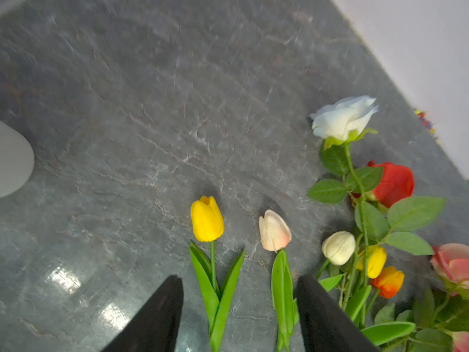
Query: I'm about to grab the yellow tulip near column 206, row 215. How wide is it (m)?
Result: 0.032 metres
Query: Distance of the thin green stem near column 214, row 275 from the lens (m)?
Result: 0.224 metres
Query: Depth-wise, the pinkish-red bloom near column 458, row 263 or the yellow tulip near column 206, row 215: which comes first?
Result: the yellow tulip
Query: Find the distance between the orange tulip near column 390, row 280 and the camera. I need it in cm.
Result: 28.6 centimetres
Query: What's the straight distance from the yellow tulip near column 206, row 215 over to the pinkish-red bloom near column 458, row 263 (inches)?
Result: 15.9 inches
